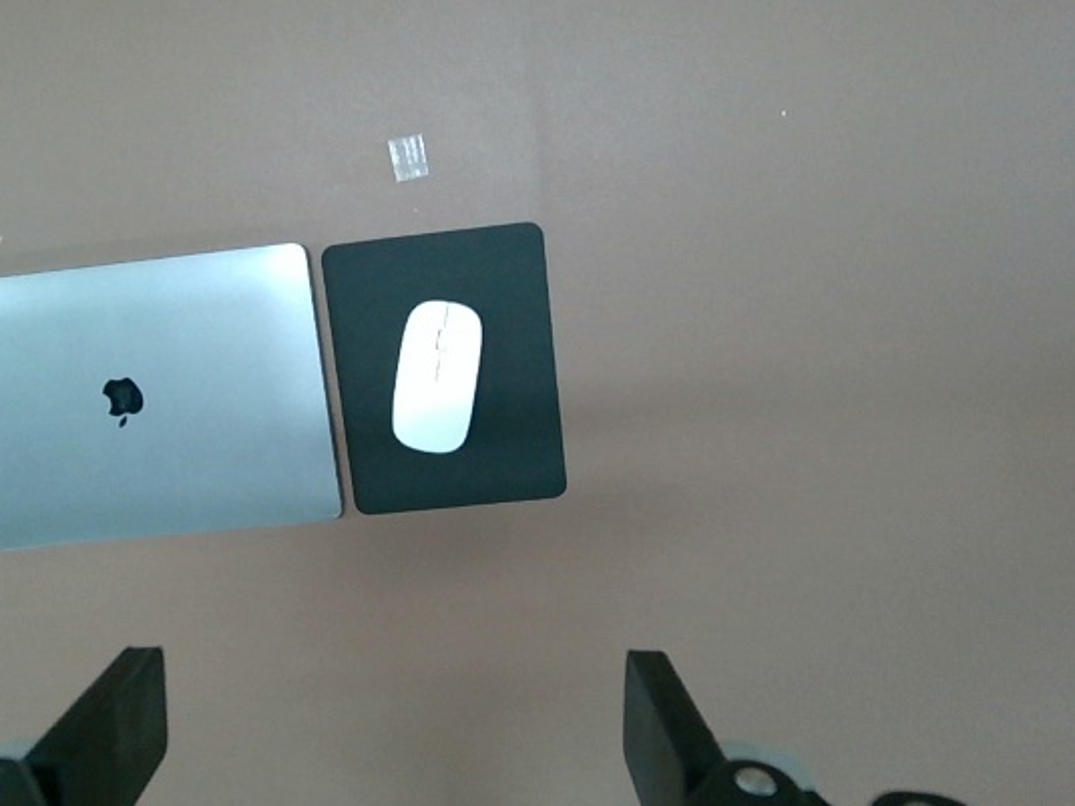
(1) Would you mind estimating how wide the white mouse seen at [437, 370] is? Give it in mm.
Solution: 58 millimeters.
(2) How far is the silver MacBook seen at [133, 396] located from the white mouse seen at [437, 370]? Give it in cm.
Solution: 23.2 centimeters.
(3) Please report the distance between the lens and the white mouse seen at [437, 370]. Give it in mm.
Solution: 578 millimeters.
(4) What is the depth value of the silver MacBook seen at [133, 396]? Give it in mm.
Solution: 590 millimeters.
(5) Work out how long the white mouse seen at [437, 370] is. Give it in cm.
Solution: 11.2 centimeters.
